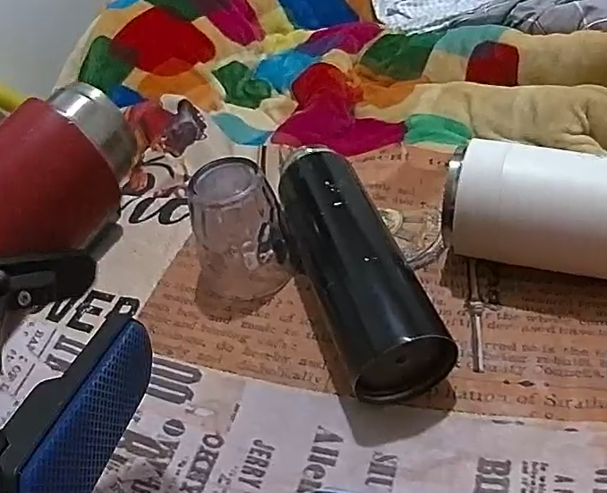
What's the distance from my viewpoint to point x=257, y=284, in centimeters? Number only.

40.3

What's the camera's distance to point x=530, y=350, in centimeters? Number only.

32.7

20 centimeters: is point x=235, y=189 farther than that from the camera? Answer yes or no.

Yes

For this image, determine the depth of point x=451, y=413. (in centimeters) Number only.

30.8

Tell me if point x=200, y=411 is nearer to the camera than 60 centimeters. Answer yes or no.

Yes

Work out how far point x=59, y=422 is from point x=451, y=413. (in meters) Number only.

0.264

